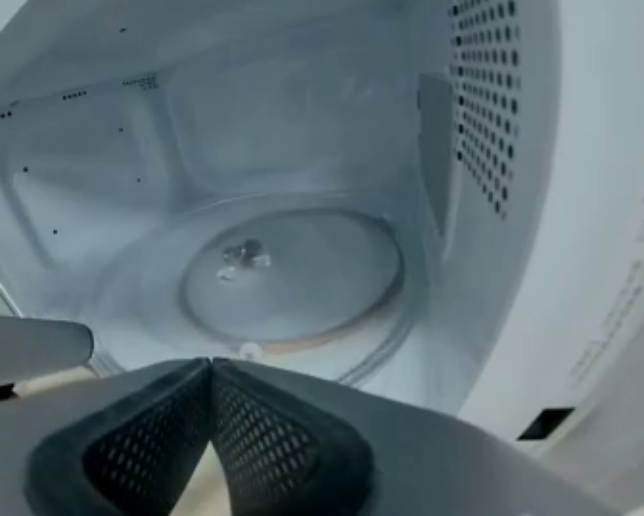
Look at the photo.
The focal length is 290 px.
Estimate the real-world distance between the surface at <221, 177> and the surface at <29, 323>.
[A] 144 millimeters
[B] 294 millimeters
B

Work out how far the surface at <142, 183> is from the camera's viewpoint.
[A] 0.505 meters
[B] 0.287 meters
B

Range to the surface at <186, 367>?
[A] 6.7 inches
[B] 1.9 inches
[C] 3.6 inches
C

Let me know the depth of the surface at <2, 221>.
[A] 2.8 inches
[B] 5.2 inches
B

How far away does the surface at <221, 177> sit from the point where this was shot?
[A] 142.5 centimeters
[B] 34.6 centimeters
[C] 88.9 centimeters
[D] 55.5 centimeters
B

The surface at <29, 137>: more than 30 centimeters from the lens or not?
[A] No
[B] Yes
A

